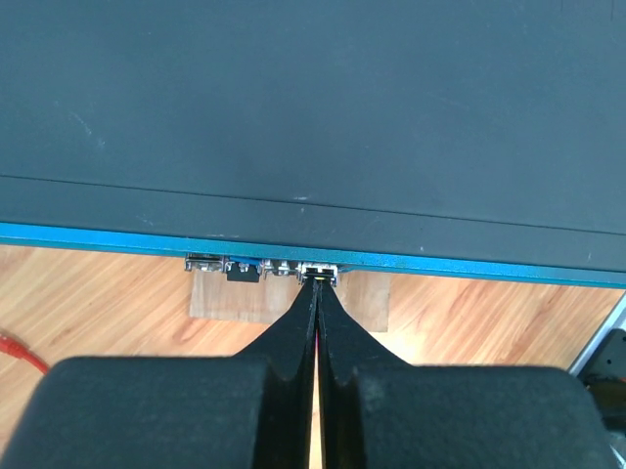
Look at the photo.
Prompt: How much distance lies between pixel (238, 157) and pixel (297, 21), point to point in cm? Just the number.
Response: 6.2

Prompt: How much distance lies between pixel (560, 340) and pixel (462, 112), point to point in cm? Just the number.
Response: 45.9

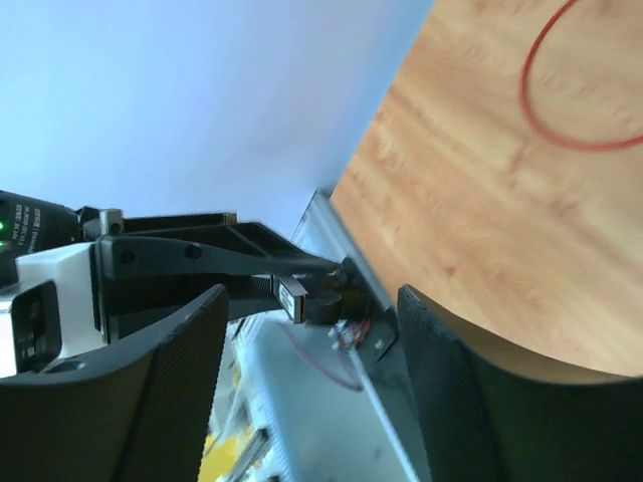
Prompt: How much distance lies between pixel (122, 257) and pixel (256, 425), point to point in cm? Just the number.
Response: 94.8

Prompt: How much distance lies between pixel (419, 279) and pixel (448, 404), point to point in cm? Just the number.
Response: 52.1

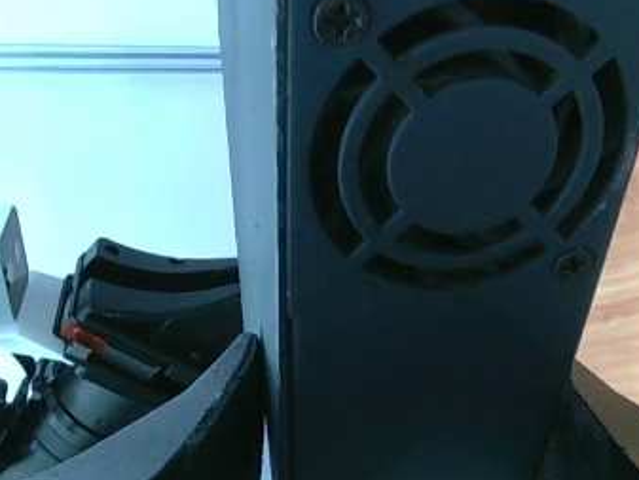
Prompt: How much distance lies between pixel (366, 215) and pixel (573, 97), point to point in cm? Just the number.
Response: 2.6

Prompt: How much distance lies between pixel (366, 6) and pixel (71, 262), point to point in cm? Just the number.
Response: 104.5

